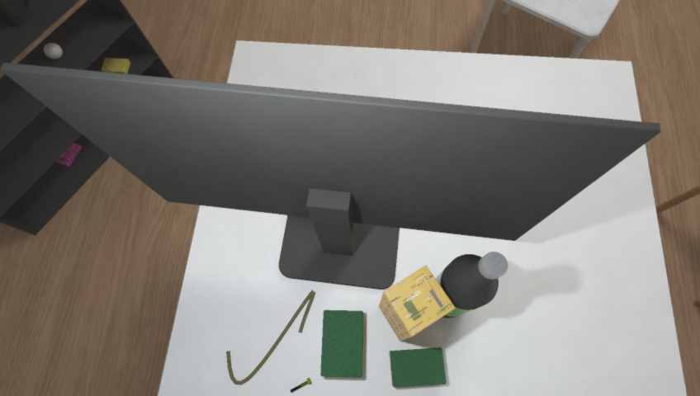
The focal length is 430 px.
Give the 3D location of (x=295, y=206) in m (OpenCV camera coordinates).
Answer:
(-0.084, 0.013, 0.649)

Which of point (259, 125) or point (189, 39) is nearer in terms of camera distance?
point (259, 125)

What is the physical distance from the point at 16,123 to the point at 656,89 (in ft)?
8.71

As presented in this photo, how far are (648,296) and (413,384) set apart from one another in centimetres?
45.9

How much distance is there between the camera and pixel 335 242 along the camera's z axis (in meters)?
0.72

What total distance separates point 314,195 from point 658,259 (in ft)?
2.21

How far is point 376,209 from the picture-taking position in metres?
0.61

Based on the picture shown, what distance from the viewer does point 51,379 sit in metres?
1.61

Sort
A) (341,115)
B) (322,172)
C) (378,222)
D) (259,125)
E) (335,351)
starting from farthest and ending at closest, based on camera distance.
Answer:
(335,351)
(378,222)
(322,172)
(259,125)
(341,115)

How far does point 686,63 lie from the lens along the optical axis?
2018 millimetres

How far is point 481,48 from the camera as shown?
2081 millimetres

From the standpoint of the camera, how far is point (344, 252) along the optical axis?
0.78 meters

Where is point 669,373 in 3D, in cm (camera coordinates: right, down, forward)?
(54.4, 29.9, 72.8)

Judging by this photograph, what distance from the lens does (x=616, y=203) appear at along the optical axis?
2.739 ft

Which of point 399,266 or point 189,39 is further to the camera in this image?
point 189,39

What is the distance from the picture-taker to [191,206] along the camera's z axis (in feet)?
6.03

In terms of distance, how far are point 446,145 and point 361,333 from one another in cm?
42.9
